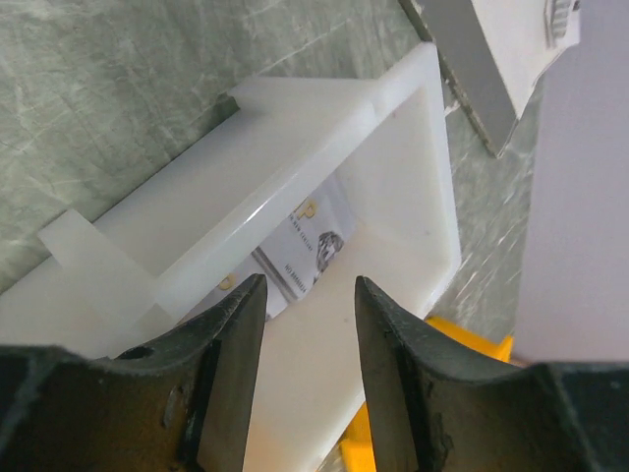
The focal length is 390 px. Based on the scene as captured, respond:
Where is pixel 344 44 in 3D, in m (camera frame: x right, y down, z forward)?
(0.017, -0.105, 0.207)

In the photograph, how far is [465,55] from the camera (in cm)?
27.8

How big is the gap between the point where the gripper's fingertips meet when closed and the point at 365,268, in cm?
7.4

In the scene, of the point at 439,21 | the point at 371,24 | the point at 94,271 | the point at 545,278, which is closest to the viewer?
the point at 94,271

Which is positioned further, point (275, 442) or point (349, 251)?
point (349, 251)

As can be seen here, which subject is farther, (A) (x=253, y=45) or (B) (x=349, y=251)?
(B) (x=349, y=251)

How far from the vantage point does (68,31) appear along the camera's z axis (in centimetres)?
12.2

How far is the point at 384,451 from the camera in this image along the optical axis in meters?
0.080

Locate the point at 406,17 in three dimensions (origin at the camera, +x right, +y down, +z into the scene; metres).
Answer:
(0.057, -0.137, 0.236)

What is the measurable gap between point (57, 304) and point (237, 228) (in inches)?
2.55

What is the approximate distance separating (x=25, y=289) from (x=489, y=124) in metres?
0.353

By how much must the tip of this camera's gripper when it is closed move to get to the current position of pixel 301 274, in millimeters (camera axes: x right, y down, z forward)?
(-8, 1, 62)

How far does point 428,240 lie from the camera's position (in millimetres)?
202

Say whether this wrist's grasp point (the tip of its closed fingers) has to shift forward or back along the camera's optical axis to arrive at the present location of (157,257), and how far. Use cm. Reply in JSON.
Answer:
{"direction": "back", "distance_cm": 3.6}

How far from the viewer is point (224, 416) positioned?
8.1cm

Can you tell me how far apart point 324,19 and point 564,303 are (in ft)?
1.958

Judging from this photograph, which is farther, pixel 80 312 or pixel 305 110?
pixel 305 110

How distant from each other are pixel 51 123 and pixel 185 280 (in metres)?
0.078

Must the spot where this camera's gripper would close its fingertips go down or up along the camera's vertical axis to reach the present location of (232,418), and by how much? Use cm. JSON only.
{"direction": "down", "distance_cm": 2.3}

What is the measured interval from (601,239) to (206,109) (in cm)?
54.2

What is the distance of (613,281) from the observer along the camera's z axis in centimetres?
52.0

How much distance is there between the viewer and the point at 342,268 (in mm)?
223

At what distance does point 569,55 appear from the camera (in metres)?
0.409

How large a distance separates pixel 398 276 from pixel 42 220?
0.162 metres

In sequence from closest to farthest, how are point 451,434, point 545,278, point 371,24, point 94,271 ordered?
1. point 451,434
2. point 94,271
3. point 371,24
4. point 545,278

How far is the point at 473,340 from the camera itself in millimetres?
359

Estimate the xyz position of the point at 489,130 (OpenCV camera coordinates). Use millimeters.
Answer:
(159, -98, 345)
